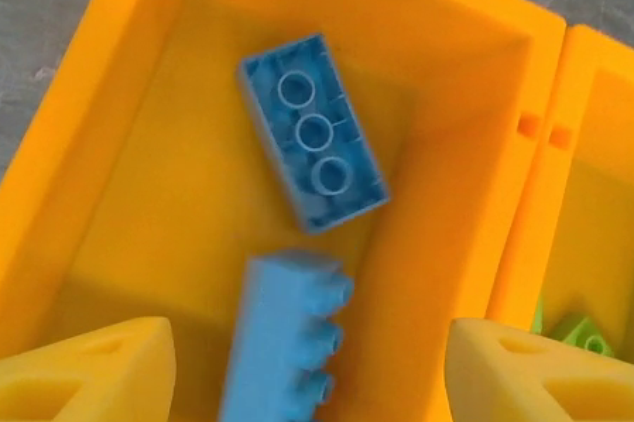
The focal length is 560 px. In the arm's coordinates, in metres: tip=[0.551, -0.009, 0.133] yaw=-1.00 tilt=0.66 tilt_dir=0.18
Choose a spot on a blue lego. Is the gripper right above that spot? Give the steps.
Blue lego: at (285, 340)
Going straight down, the gripper lands at: (237, 290)
Offset right in the picture ≈ 0.013 m
Offset up in the picture ≈ -0.013 m
Picture right, in the arm's axes = (cos(yaw), sin(yaw)) = (cos(-1.00), sin(-1.00)) = (0.540, -0.841)
Picture up, in the arm's axes = (-sin(yaw), cos(yaw)) = (0.841, 0.540)
Move = offset right × picture right + offset up × picture up = 0.013 × (0.540, -0.841) + (-0.013) × (0.841, 0.540) = (-0.004, -0.018) m
Target = tip + move = (0.551, -0.009) + (-0.004, -0.018) = (0.547, -0.027) m
Distance to move = √((-0.004)² + (-0.018)²) = 0.018 m
Lined up (within 0.02 m)? 0.018 < 0.02, so yes
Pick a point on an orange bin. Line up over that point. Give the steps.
Orange bin: at (137, 196)
Going straight down, the gripper lands at: (237, 290)
Offset right in the picture ≈ -0.031 m
Offset up in the picture ≈ 0.031 m
Picture right, in the arm's axes = (cos(yaw), sin(yaw)) = (cos(-1.00), sin(-1.00)) = (0.540, -0.841)
Picture up, in the arm's axes = (-sin(yaw), cos(yaw)) = (0.841, 0.540)
Move = offset right × picture right + offset up × picture up = -0.031 × (0.540, -0.841) + 0.031 × (0.841, 0.540) = (0.009, 0.043) m
Target = tip + move = (0.551, -0.009) + (0.009, 0.043) = (0.560, 0.034) m
Distance to move = √(0.009² + 0.043²) = 0.044 m
Lined up to begin with (within 0.02 m)? 0.044 ≥ 0.02, so no
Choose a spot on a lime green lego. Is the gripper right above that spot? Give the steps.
Lime green lego: at (578, 330)
Going straight down, the gripper lands at: (237, 290)
Offset right in the picture ≈ 0.139 m
Offset up in the picture ≈ -0.023 m
Picture right, in the arm's axes = (cos(yaw), sin(yaw)) = (cos(-1.00), sin(-1.00)) = (0.540, -0.841)
Picture up, in the arm's axes = (-sin(yaw), cos(yaw)) = (0.841, 0.540)
Move = offset right × picture right + offset up × picture up = 0.139 × (0.540, -0.841) + (-0.023) × (0.841, 0.540) = (0.056, -0.129) m
Target = tip + move = (0.551, -0.009) + (0.056, -0.129) = (0.607, -0.138) m
Distance to move = √(0.056² + (-0.129)²) = 0.141 m
Lined up (within 0.02 m)? 0.141 ≥ 0.02, so no
